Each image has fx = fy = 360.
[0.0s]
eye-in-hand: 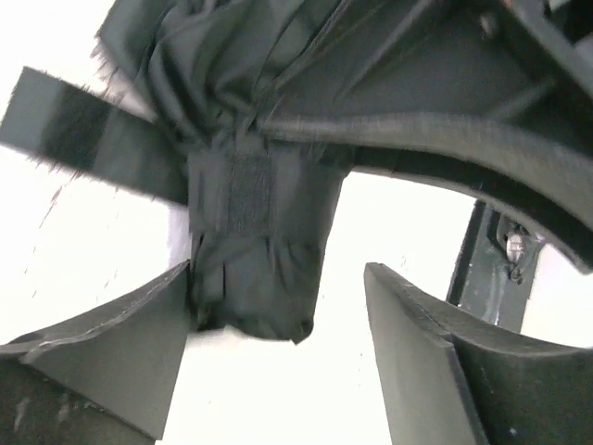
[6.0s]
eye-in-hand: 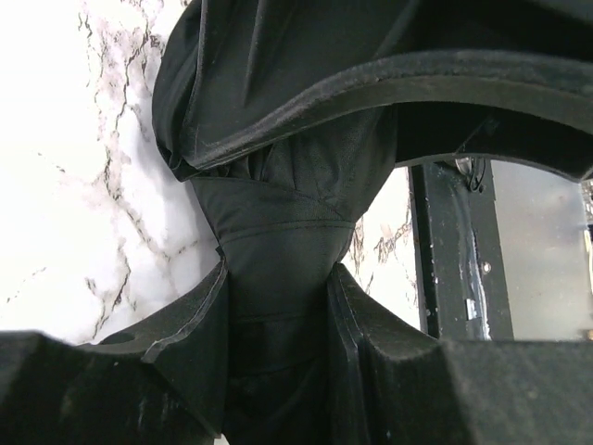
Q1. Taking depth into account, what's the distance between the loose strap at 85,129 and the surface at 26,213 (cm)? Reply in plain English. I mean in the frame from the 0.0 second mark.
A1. Straight-line distance, the loose strap at 85,129 to the surface at 26,213: 4 cm.

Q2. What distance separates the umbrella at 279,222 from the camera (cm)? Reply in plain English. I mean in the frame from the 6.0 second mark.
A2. From where the picture was taken, the umbrella at 279,222 is about 12 cm away.

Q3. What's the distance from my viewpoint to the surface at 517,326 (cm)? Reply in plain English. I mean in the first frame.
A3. The camera sees the surface at 517,326 at a depth of 36 cm.

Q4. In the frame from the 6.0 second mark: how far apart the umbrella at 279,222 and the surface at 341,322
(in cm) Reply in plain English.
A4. The 3D distance between the umbrella at 279,222 and the surface at 341,322 comes to 4 cm.

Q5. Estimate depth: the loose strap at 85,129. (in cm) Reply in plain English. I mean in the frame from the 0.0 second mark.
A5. The range from the camera to the loose strap at 85,129 is 13 cm.

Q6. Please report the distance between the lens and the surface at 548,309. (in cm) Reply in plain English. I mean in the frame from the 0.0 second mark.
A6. Looking through the camera, the surface at 548,309 is about 42 cm away.

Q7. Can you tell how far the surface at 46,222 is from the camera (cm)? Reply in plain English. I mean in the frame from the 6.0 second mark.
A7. From the lens, the surface at 46,222 is about 12 cm away.

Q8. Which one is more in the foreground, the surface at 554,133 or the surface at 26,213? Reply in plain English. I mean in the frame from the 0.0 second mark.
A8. Between the surface at 554,133 and the surface at 26,213, the one closer to the camera is the surface at 554,133.

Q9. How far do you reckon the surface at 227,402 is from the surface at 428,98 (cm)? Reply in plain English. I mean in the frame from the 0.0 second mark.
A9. From the surface at 227,402 to the surface at 428,98 it is 15 cm.

